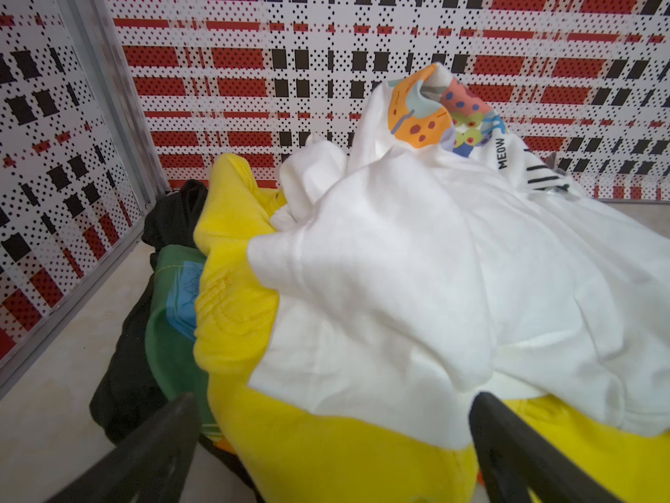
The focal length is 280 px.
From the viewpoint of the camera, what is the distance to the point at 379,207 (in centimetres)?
11.7

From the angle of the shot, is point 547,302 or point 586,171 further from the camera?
point 586,171

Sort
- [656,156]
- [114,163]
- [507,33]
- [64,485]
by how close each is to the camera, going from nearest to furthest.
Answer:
[64,485] → [507,33] → [114,163] → [656,156]

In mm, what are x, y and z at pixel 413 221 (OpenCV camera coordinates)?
(32, -11, 115)

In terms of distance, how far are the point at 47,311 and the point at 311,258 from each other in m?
0.38

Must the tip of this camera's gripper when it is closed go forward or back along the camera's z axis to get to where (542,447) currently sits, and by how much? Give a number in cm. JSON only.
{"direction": "back", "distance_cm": 2.4}

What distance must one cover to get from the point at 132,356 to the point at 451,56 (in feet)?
1.58

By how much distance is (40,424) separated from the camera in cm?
18.8

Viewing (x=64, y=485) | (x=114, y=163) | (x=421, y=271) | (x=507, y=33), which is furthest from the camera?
(x=114, y=163)

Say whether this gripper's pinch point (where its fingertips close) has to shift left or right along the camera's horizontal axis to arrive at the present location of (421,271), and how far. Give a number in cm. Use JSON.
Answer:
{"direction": "right", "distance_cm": 3.4}

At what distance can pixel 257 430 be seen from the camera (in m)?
0.12

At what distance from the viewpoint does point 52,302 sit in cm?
32.0

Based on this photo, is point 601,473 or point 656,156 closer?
point 601,473

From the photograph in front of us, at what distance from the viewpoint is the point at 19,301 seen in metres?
0.28

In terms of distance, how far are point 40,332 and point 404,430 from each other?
393mm

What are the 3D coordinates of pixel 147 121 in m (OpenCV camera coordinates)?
(-0.283, -0.183, 0.423)

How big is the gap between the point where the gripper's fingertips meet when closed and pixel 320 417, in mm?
24

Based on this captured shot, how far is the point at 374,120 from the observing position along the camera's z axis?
190 millimetres

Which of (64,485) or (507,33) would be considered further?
(507,33)

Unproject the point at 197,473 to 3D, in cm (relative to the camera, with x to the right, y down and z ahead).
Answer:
(-8.3, 12.5, 17.0)

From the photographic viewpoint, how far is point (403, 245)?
111mm

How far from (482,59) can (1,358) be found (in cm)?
64.4

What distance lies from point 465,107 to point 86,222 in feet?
1.48

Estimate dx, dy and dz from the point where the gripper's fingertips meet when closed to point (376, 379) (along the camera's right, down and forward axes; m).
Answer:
(0.019, 0.000, 0.025)

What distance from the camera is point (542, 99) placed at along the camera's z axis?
0.43 metres

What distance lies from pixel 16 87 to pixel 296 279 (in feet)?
1.24

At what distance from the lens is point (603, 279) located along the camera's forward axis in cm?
14.1
